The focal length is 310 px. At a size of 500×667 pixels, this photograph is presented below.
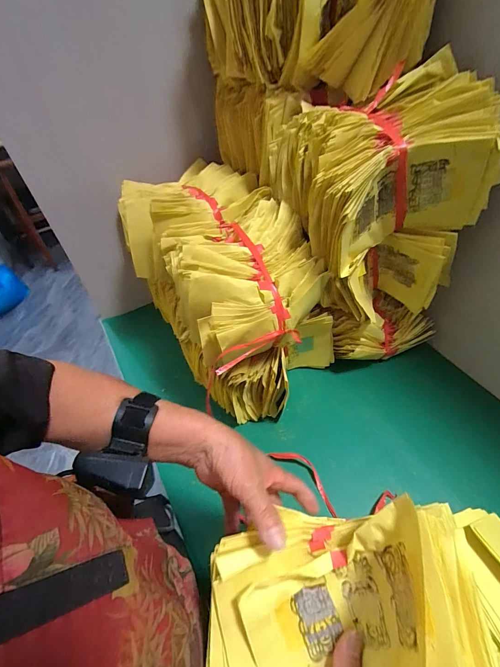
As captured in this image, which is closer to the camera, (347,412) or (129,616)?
(129,616)

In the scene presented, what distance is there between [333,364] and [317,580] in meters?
0.42

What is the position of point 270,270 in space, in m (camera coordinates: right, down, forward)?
(0.030, -0.084, 0.443)

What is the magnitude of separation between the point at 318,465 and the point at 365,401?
0.525 feet

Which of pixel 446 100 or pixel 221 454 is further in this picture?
pixel 446 100

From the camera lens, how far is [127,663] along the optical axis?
0.560 ft

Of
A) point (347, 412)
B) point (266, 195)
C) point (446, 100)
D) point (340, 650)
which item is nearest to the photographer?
point (340, 650)

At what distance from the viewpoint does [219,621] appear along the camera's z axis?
0.26 meters

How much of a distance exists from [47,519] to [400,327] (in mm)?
606

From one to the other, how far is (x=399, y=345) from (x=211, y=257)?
41.6 cm

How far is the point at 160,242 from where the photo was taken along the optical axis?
0.51 meters

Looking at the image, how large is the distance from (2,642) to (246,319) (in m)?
0.34

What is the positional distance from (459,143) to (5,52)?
61.1 cm

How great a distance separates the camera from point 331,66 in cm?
45.7

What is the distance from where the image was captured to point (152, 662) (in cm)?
18.4

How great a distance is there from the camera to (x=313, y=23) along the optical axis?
16.68 inches

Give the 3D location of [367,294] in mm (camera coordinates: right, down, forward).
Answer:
(213, -66, 566)

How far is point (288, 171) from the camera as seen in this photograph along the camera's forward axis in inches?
19.27

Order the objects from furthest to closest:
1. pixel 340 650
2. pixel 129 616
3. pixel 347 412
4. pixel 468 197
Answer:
1. pixel 347 412
2. pixel 468 197
3. pixel 340 650
4. pixel 129 616

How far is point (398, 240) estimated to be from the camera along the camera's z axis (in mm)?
507

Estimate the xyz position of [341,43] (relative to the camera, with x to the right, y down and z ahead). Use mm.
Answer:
(117, -360, 432)

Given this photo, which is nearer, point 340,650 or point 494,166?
point 340,650

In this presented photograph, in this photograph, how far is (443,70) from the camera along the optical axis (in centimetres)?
43.2
